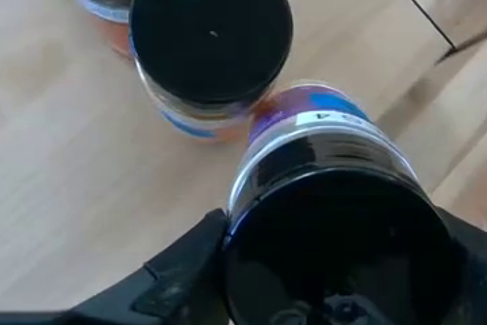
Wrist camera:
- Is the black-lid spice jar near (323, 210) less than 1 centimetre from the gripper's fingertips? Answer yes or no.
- no
